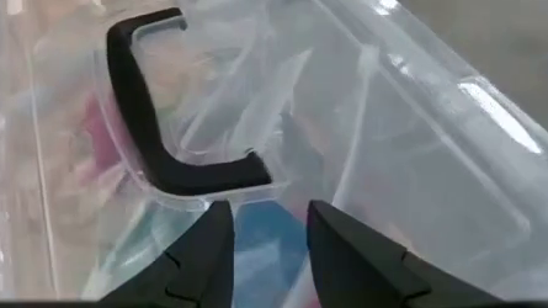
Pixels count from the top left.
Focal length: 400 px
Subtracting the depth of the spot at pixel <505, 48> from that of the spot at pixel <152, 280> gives -1763 millimeters.
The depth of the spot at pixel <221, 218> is 93 millimeters.
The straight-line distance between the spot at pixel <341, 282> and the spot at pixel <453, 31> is 2035 millimeters.
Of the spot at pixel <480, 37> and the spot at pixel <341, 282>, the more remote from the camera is the spot at pixel <480, 37>.
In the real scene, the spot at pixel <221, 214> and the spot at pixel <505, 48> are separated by 2056 millimeters, point to point.
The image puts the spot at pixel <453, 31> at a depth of 1870 millimeters.
